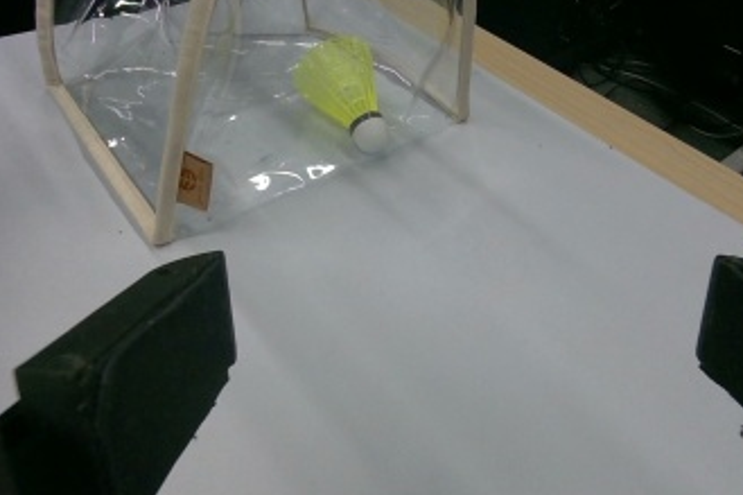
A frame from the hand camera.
* **range to the shuttlecock at [333, 75]:** 36 cm.
